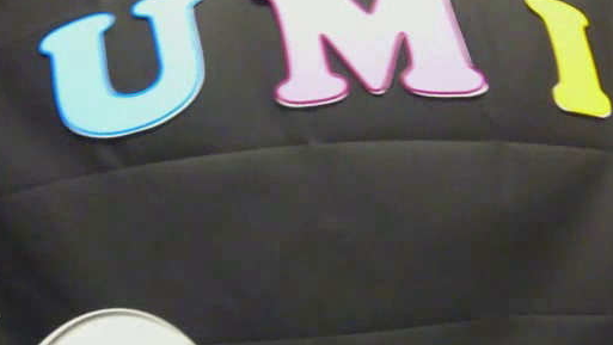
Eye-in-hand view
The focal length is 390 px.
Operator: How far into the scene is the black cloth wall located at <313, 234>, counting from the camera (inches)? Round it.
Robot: 26
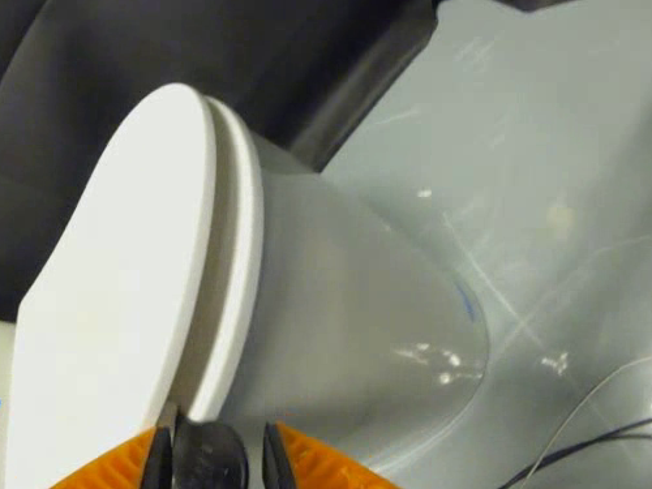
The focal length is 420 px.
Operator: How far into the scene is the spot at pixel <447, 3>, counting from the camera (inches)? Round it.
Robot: 36
